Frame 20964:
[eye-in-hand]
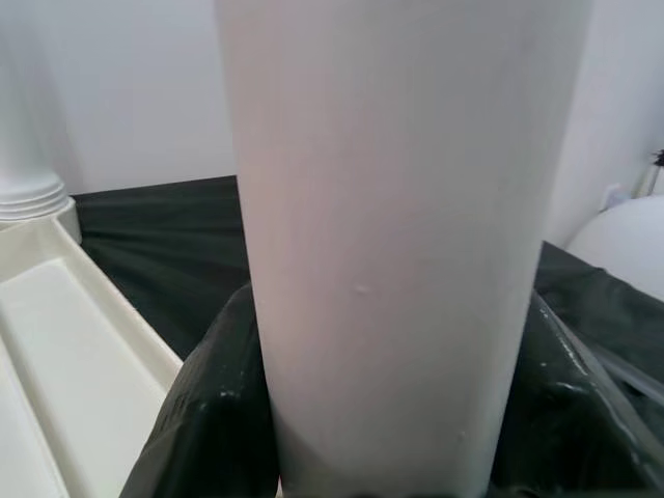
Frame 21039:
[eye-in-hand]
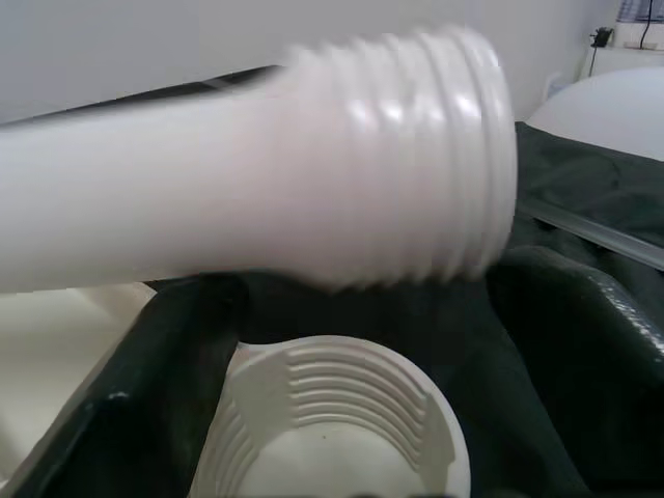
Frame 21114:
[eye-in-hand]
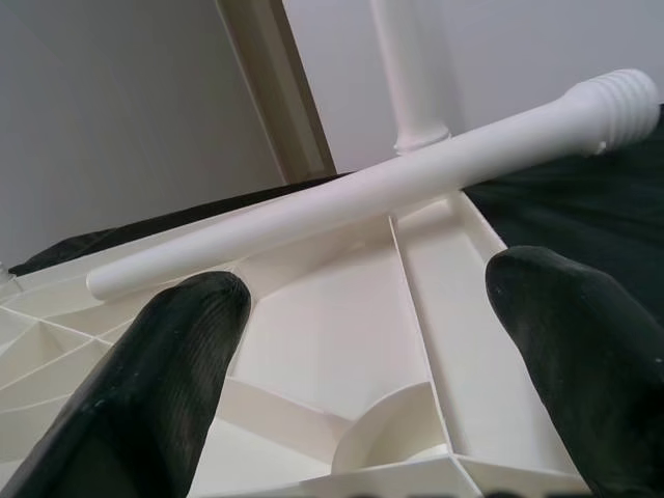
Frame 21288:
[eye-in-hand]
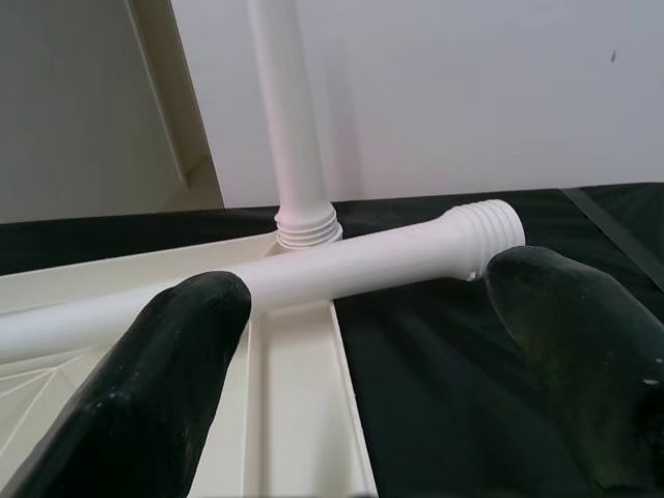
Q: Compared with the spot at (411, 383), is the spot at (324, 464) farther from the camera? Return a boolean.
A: false
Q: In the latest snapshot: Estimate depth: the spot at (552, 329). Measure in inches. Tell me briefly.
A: It's 2.9 inches away.
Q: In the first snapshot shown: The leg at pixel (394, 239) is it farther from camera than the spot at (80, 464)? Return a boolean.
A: false
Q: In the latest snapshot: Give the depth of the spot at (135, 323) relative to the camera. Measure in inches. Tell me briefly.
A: Close to 3.0 inches.
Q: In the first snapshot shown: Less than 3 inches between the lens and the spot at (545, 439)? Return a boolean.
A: true
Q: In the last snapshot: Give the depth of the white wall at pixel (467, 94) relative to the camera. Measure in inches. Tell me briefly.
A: 18.4 inches from the camera.
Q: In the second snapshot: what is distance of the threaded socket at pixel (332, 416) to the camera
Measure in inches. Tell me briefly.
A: Around 4.8 inches.
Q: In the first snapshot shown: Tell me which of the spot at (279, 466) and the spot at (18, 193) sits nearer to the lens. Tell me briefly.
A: The closer one is the spot at (279, 466).
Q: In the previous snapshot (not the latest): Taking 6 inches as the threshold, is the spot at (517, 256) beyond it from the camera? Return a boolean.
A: false
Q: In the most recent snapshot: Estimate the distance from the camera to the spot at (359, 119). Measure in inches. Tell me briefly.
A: I'd say 18.8 inches.
